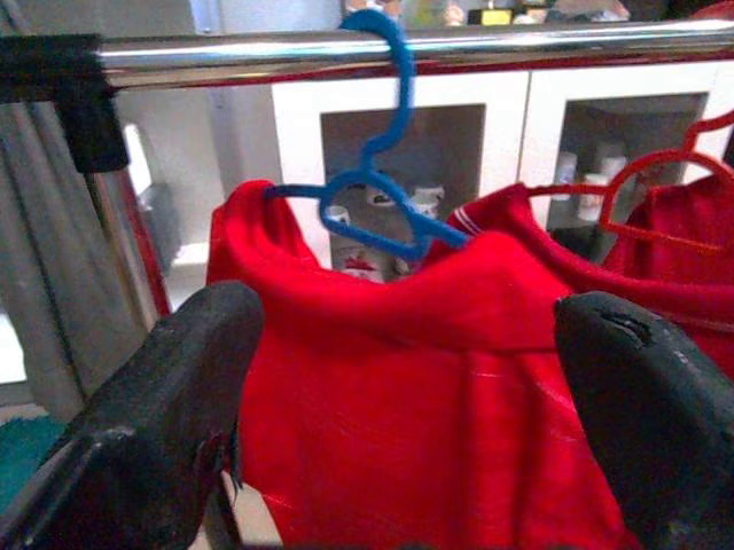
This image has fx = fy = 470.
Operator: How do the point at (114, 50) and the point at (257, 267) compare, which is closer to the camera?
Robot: point at (114, 50)
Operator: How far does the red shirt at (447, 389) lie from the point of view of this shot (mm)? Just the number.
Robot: 216
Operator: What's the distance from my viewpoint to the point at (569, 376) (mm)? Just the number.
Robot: 95
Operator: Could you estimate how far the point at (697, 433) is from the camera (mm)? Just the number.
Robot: 60
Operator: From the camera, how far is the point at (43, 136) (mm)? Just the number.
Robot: 725
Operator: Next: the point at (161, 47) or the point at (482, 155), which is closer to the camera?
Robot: point at (161, 47)
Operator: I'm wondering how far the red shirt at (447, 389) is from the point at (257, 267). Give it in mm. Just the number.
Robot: 111
